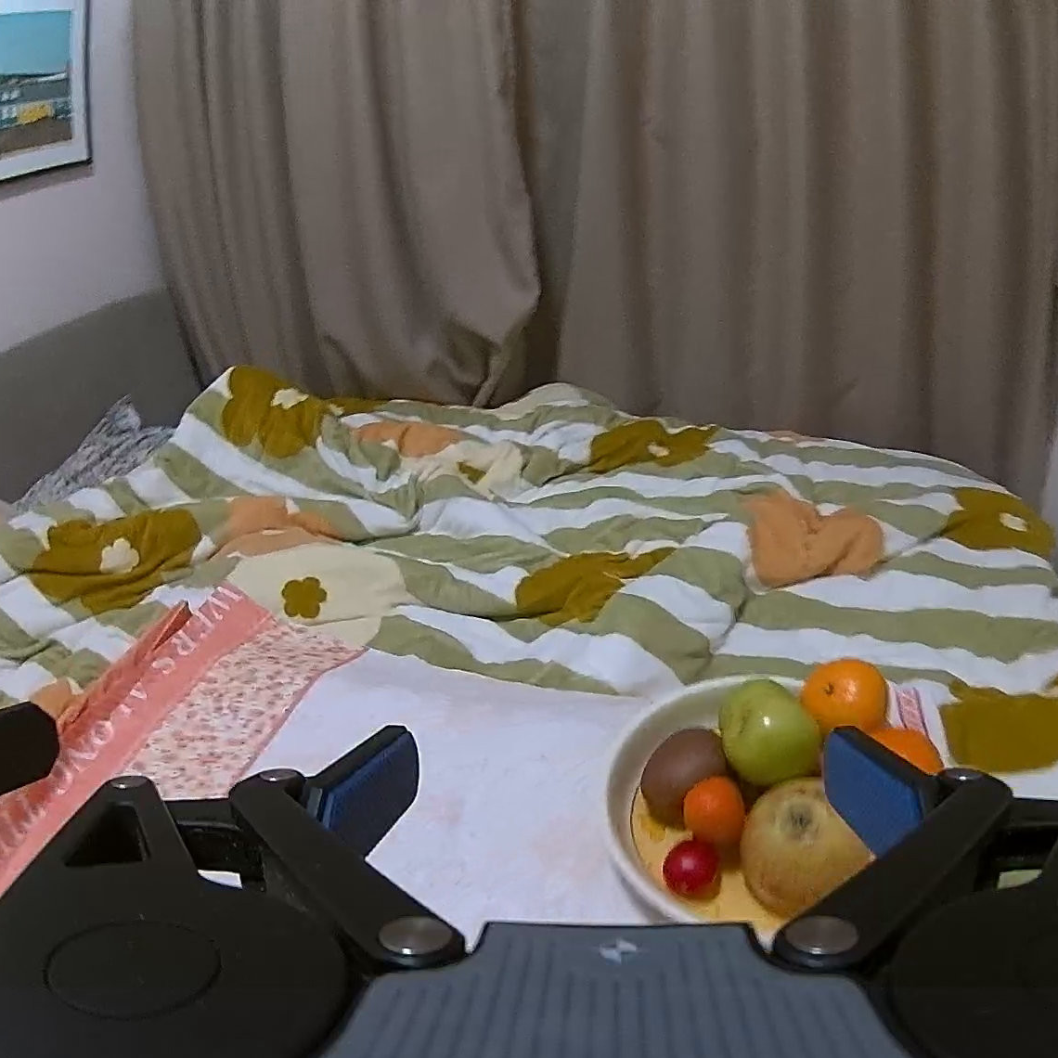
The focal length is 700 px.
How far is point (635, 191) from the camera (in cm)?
128.2
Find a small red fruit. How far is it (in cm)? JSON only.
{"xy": [690, 869], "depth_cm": 34.9}
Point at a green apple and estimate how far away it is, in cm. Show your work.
Position in the image: (773, 739)
Opposite edges: (722, 742), (813, 719)
Size in the image = sqrt((813 - 722)^2 + (742 - 719)^2) = 94 px
True size: about 5.3 cm
Depth = focal length * true size / size in the image = 700 * 5.3 / 94 = 39.5 cm
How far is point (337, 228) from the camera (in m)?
1.33
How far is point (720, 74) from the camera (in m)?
1.10
